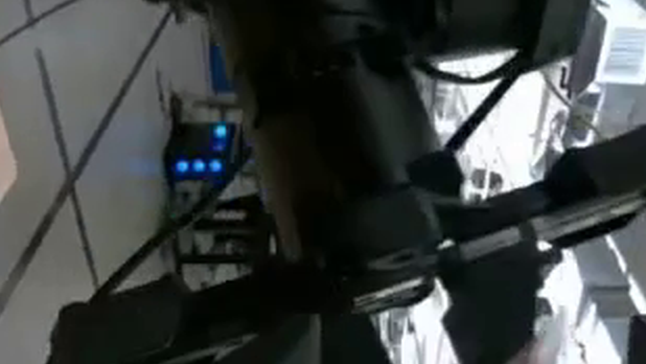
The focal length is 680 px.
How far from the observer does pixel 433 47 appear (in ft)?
0.79

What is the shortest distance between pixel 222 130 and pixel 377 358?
211.71 inches

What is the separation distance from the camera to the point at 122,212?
13.713 feet

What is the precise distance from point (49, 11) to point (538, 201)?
333.1 cm

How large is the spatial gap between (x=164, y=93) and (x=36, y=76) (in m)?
2.12

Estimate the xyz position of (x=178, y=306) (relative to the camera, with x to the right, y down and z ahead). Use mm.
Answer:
(-36, 32, 177)

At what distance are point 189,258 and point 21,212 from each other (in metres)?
2.22

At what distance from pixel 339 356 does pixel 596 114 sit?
12.715ft

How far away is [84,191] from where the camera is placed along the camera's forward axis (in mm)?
3580

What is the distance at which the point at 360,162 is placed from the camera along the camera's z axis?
191 millimetres

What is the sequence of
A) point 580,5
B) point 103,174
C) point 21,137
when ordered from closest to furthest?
point 580,5 < point 21,137 < point 103,174

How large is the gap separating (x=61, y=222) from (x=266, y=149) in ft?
10.93

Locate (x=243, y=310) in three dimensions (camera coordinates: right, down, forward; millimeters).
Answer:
(-20, 34, 182)

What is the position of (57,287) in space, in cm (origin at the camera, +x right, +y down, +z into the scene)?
(-120.5, 49.1, 326.0)

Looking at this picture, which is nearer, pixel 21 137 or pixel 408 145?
pixel 408 145

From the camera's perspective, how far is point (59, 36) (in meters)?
3.32

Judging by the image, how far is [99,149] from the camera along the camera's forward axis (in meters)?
3.79

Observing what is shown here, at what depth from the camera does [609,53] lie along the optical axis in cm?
351.4

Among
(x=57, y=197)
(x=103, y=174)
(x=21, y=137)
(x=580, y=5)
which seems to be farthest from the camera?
(x=103, y=174)

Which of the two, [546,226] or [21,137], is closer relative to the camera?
[546,226]

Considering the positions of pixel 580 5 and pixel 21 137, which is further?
pixel 21 137

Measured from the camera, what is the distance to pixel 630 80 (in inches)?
141.27

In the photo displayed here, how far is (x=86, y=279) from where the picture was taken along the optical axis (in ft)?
11.87
